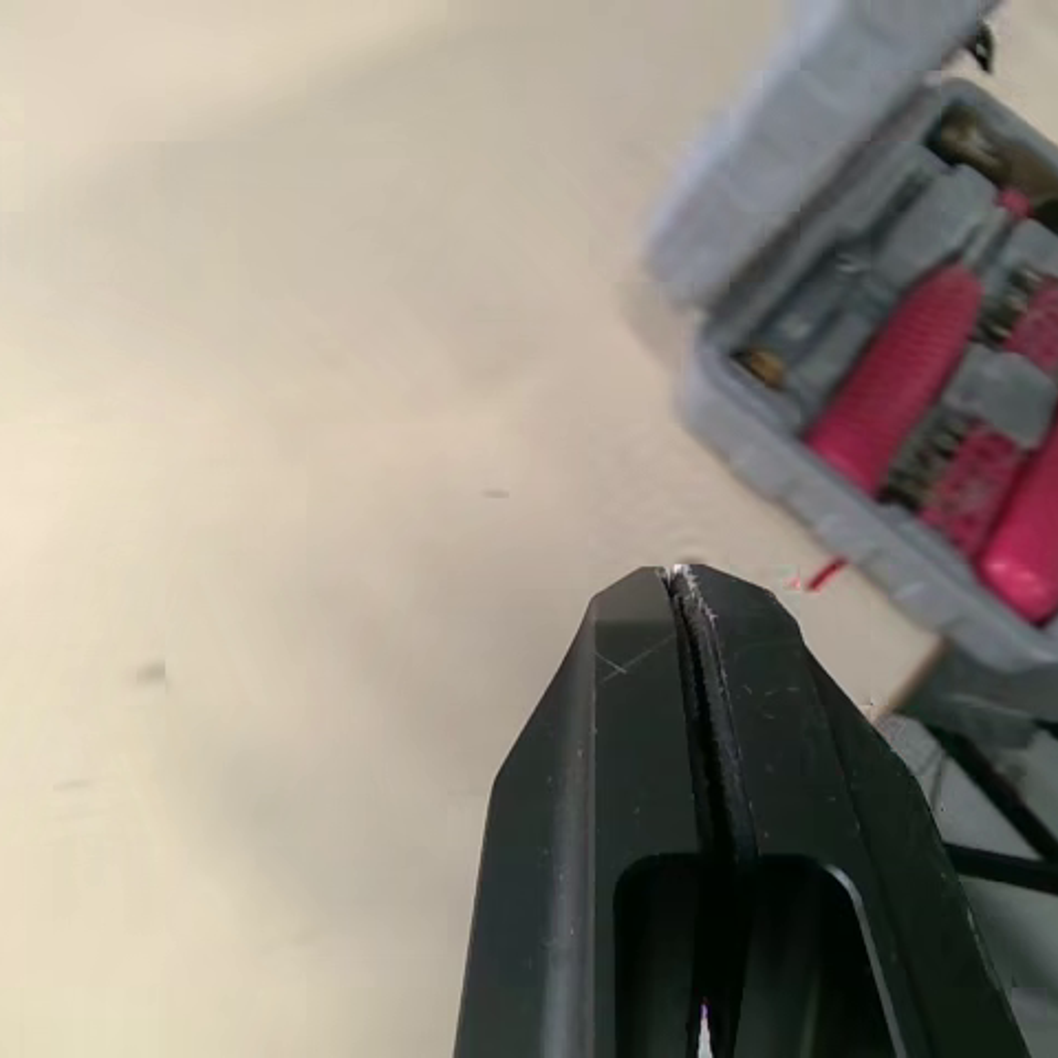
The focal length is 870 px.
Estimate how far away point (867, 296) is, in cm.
24.8
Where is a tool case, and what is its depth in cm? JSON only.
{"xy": [737, 230], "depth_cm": 19.1}
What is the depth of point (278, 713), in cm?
15.3
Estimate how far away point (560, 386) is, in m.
0.205
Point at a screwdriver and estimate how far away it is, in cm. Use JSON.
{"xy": [913, 353], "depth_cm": 23.5}
